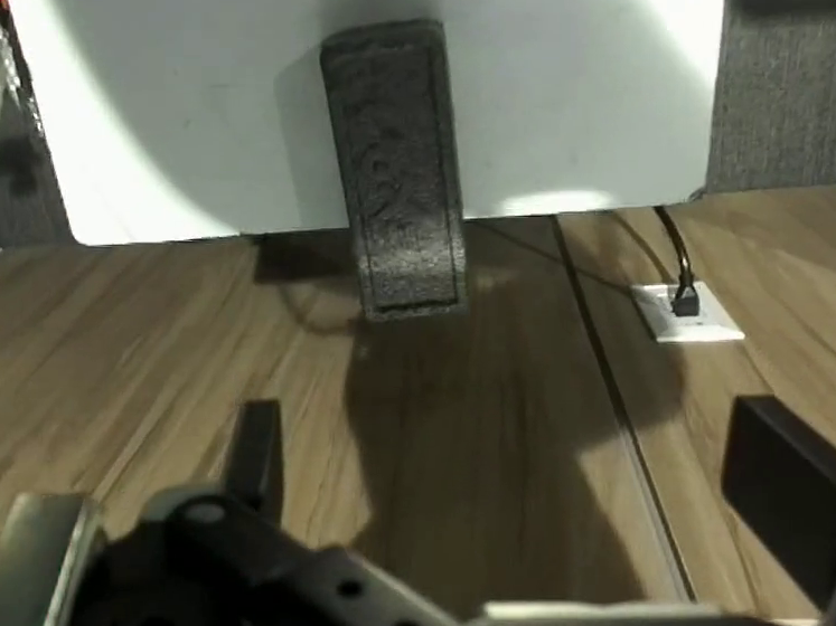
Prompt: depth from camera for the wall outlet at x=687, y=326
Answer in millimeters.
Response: 836 millimeters

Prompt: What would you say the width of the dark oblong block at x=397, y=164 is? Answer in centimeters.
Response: 4.8 centimeters

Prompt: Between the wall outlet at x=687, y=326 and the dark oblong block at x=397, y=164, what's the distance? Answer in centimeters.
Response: 59.4 centimeters

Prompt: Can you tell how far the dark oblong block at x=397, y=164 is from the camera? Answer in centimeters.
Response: 33.8 centimeters

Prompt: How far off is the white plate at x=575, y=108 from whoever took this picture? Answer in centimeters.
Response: 35.0 centimeters

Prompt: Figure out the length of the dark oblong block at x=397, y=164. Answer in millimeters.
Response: 123 millimeters

